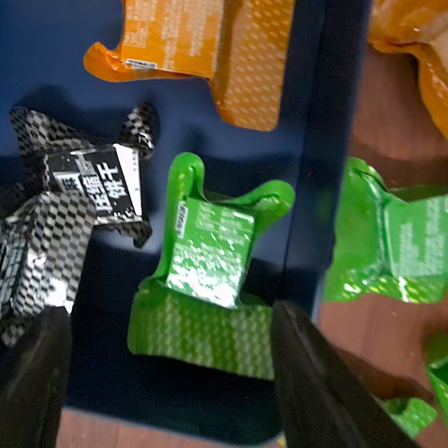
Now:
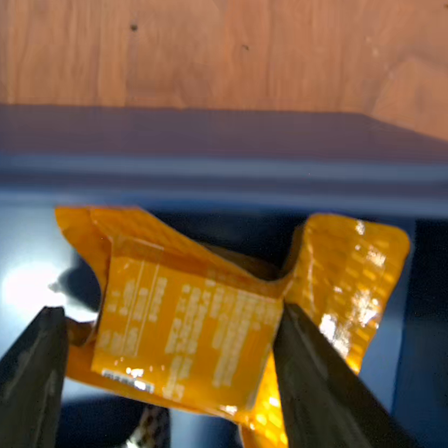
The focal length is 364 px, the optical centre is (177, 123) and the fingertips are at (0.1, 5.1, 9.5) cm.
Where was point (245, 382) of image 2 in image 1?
[208, 51]
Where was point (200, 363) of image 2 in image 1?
[181, 43]
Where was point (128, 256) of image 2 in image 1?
out of view
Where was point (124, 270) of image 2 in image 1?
out of view
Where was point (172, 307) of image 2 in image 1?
[162, 10]
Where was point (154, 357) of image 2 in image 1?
[155, 43]
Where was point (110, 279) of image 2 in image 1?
[126, 0]
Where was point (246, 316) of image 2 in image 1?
[204, 7]
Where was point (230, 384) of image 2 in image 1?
[199, 53]
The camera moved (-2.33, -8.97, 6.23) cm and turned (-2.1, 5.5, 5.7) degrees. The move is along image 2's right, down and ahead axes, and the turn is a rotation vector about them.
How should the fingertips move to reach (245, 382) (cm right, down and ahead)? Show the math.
Match in image 1: (208, 51)
Lens distortion: small
Without the rotation = (208, 51) rotated by (2.1, -5.5, -5.7) degrees = (165, 36)
Disparity in y = 36 − 382 = -346 px
Pixels from centre = 36 − 123 = -87 px
Depth = (focal length × move down − pixels from centre × move ahead) ÷ disparity = (364 × (-8.97) − (-87) × 6.23) ÷ (-346) = (-3265.08 − (-542.01)) ÷ (-346) = -2723.07 ÷ (-346) = 7.9 cm
Right of the camera ≈ 1.5 cm
Down from the camera ≈ 5.3 cm
From the fingertips = (right, down, depth) − fingertips = (1.5, 5.3, 7.9) − (0.1, 5.1, 9.5) = (1.4, 0.2, -1.6) cm
Between the fingers? yes
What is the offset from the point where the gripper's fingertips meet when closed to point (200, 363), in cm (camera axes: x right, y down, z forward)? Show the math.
Match in image 1: (181, 43)
Lens distortion: small
Without the rotation = (181, 43) rotated by (2.1, -5.5, -5.7) degrees = (137, 30)
Disparity in y = 30 − 363 = -333 px
Pixels from centre = 30 − 123 = -93 px
Depth = (focal length × move down − pixels from centre × move ahead) ÷ disparity = (364 × (-8.97) − (-93) × 6.23) ÷ (-333) = (-3265.08 − (-579.39)) ÷ (-333) = -2685.69 ÷ (-333) = 8.1 cm
Right of the camera ≈ 0.5 cm
Down from the camera ≈ 5.0 cm
From the fingertips = (right, down, depth) − fingertips = (0.5, 5.0, 8.1) − (0.1, 5.1, 9.5) = (0.4, -0.1, -1.4) cm
Between the fingers? yes
